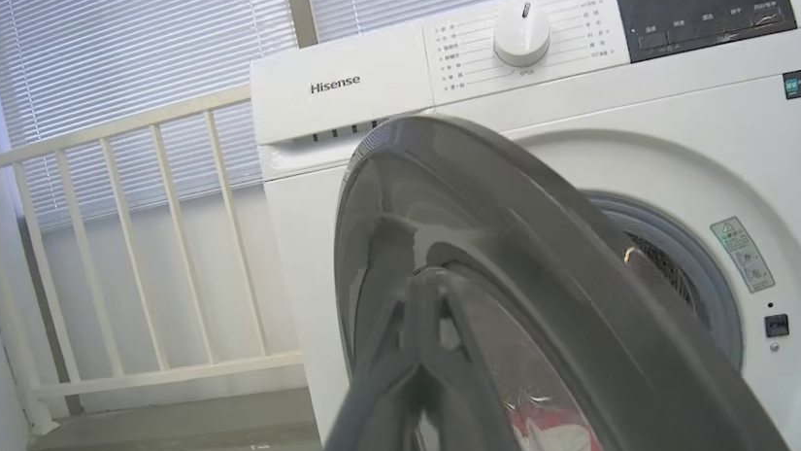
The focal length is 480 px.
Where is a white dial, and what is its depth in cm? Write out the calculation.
Position in the image: (519, 36)
Endpoints: (522, 1), (522, 66)
Apparent span = 66 − 1 = 65 px
Actual span ≈ 6.1 cm
Distance from the camera = focal length × actual span ÷ apparent span = 480 × 6.1 ÷ 65 = 45.0 cm
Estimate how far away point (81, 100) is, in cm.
120.5
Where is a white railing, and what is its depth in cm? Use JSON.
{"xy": [97, 135], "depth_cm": 110.5}
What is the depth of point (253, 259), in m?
1.173
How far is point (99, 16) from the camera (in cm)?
117.2
